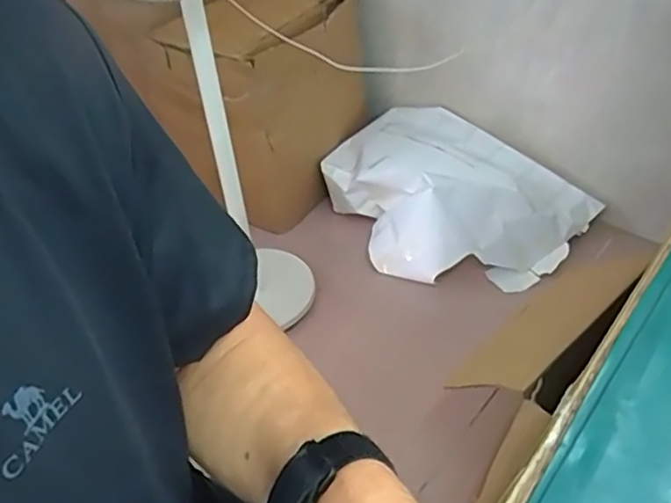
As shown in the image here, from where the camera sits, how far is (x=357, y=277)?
1.653 metres

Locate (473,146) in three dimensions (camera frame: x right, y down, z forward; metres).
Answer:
(0.354, -0.269, 1.652)

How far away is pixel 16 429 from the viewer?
0.224 m

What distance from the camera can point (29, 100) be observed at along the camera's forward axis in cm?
22.8

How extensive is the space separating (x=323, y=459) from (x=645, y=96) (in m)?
1.345

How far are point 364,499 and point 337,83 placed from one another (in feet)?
4.887

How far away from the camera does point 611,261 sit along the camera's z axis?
1.565 m

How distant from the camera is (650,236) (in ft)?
5.188

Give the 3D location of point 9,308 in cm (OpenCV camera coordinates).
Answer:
(-11.2, 1.9, 22.1)

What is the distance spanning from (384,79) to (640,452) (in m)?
1.695

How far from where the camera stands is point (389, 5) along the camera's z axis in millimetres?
1678

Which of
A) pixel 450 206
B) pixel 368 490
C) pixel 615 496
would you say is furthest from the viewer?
pixel 450 206

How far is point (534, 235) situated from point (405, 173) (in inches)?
13.57

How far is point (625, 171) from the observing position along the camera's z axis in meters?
1.555

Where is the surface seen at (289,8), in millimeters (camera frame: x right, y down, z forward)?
(-115, -607, 1614)

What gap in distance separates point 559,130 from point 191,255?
147.0 cm

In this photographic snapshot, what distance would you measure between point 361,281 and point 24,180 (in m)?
1.429

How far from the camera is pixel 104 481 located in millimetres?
270

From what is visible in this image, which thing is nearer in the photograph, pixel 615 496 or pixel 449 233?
pixel 615 496

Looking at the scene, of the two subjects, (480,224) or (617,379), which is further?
(480,224)

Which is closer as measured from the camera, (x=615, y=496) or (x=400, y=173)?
(x=615, y=496)

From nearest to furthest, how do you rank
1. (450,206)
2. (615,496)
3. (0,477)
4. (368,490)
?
(0,477) → (368,490) → (615,496) → (450,206)

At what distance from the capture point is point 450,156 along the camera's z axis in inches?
64.00
